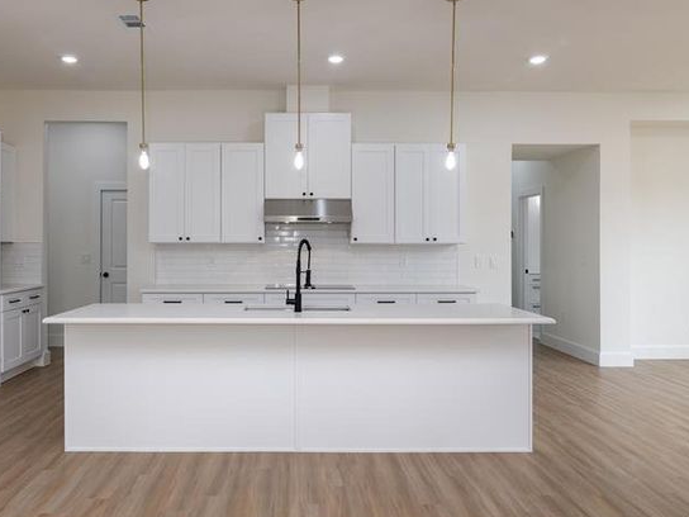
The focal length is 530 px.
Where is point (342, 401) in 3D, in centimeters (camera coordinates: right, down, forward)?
(-3, 92, 346)

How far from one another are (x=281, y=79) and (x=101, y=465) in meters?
3.88

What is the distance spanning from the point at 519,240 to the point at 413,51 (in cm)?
438

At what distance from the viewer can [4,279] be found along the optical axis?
5.47 m

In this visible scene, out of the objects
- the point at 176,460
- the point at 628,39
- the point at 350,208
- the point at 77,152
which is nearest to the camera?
the point at 176,460

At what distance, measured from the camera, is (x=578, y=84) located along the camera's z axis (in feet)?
19.0

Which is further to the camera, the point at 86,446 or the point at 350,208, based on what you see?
the point at 350,208

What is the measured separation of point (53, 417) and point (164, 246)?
222 centimetres

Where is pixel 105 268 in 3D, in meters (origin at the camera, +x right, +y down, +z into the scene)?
(-3.17, 0.12, 6.66)

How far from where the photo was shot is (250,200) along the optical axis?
5401mm

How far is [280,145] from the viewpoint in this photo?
535cm

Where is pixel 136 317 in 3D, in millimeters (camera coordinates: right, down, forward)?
(-1261, 353, 3061)

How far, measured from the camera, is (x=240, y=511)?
2.65 meters

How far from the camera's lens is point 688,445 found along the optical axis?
3832mm

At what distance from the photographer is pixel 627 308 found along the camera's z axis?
6.25 metres

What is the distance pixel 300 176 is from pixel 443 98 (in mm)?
1927

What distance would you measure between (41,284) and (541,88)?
19.3 feet

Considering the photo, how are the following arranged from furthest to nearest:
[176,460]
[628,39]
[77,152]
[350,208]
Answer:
[77,152], [350,208], [628,39], [176,460]

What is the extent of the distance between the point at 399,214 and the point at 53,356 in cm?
436

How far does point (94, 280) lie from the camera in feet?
21.7

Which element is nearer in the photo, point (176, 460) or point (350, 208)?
point (176, 460)

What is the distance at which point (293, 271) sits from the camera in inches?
227

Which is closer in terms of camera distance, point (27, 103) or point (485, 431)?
point (485, 431)
